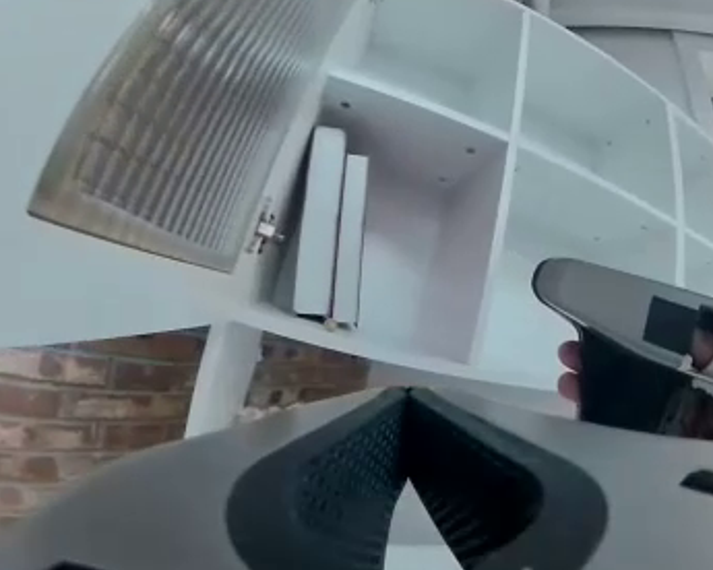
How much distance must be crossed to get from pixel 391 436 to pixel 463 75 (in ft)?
2.517

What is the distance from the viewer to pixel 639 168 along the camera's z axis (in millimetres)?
489

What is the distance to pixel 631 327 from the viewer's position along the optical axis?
4.01 inches

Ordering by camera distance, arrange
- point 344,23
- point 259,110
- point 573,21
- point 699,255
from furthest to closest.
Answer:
point 573,21, point 699,255, point 344,23, point 259,110

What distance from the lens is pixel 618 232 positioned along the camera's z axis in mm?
495

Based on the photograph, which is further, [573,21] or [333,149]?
[573,21]

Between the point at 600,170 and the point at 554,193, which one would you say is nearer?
the point at 554,193

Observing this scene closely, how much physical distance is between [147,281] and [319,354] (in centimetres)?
74.8

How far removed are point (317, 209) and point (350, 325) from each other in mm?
158

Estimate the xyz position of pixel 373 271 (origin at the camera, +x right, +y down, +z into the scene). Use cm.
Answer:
(3.0, -2.5, 58.7)

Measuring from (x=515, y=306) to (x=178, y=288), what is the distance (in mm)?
610

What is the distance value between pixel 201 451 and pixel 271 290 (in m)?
0.406

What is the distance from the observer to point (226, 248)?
269 mm

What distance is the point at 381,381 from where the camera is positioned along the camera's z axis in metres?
1.123

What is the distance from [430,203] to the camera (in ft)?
1.941

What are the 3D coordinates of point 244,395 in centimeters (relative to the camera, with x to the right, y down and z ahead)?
(-20.0, 19.9, 55.6)

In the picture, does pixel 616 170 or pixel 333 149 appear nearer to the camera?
pixel 333 149

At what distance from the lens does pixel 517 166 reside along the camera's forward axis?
0.410 m

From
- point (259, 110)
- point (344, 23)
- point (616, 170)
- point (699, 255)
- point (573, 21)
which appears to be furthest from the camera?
point (573, 21)

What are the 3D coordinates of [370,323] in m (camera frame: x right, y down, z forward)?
(0.026, 0.071, 0.586)

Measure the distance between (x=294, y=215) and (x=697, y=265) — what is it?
2.957 feet

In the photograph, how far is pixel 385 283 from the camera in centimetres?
58.8

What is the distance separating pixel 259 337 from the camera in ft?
1.818
